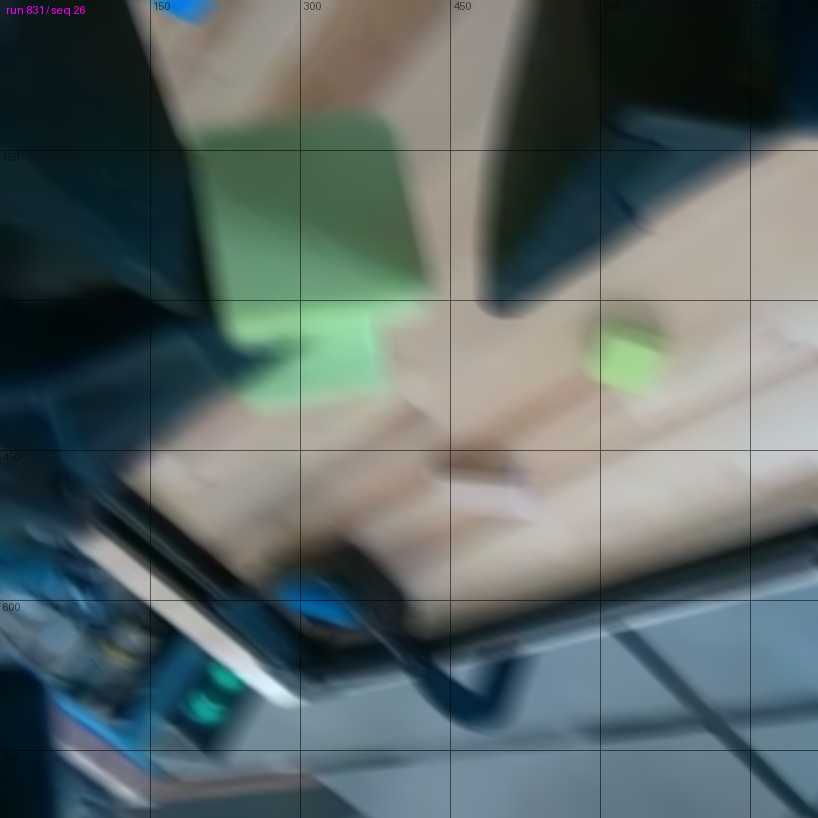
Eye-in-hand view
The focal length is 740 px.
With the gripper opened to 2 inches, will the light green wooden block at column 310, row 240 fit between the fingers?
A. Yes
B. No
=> A.
